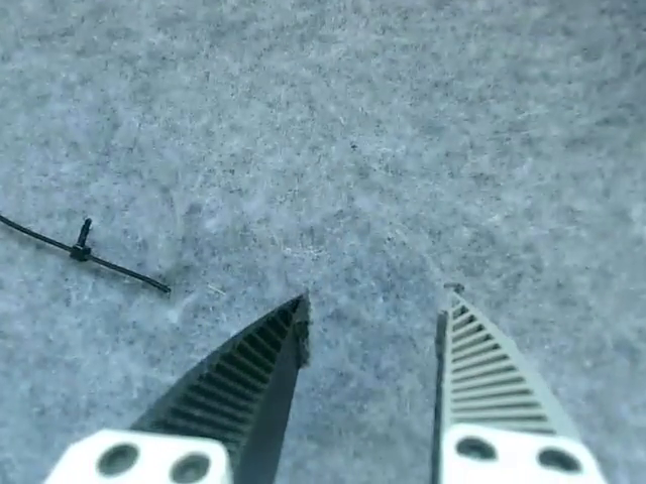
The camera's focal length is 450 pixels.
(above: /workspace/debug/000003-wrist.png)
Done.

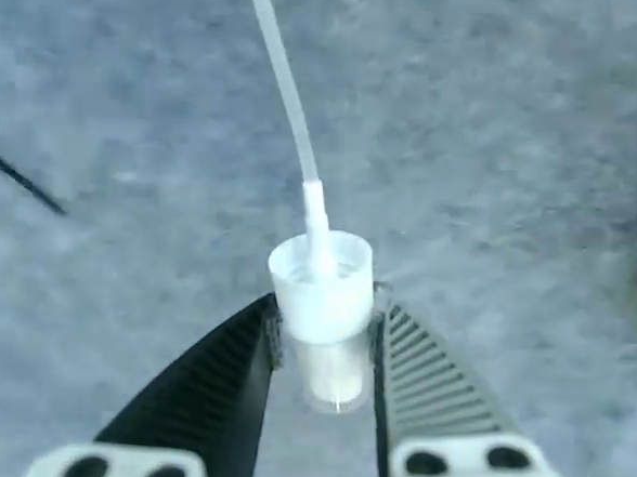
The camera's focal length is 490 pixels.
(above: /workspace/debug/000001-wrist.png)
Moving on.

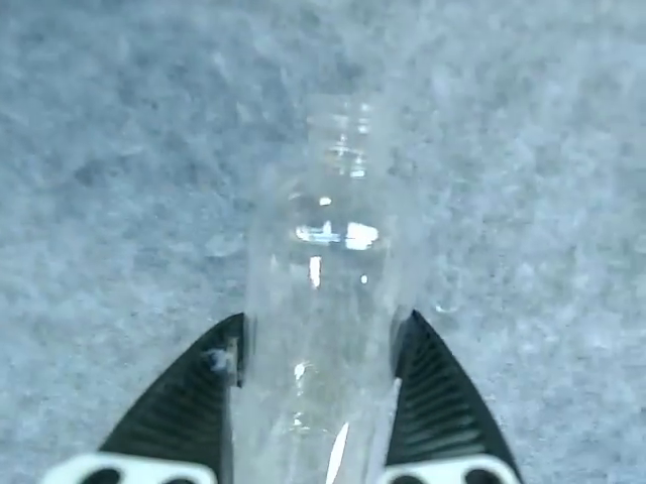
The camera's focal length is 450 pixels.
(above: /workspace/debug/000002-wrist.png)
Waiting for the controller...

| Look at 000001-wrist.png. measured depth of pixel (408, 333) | 110 mm. |
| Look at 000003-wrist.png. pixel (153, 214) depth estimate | 153 mm. |
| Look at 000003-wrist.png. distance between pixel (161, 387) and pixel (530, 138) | 137 mm. |
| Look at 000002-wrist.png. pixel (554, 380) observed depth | 140 mm. |
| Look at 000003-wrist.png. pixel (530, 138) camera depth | 139 mm. |
